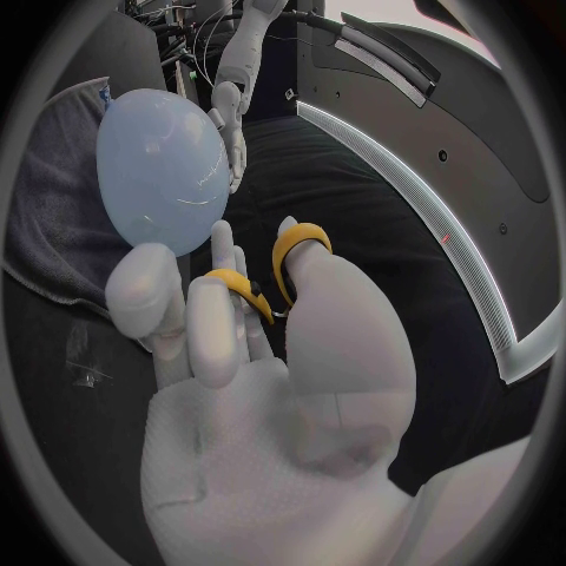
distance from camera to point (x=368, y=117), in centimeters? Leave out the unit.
103.2
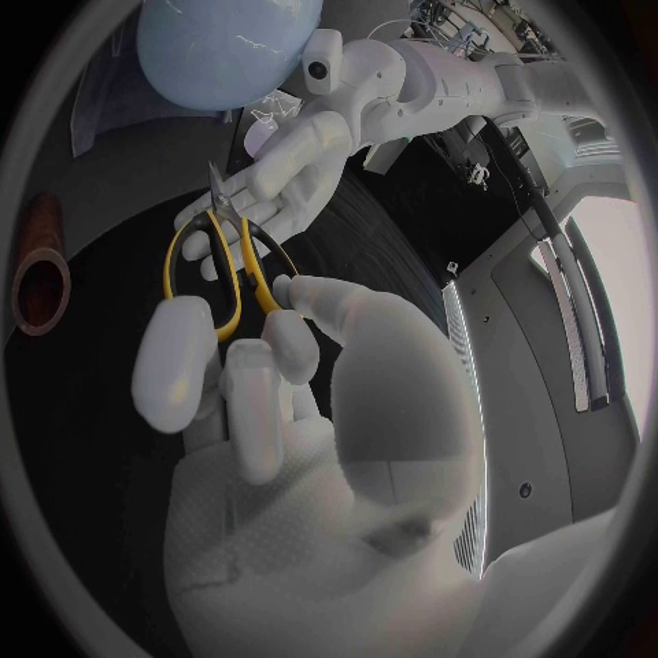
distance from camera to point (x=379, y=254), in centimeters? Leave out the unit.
139.2
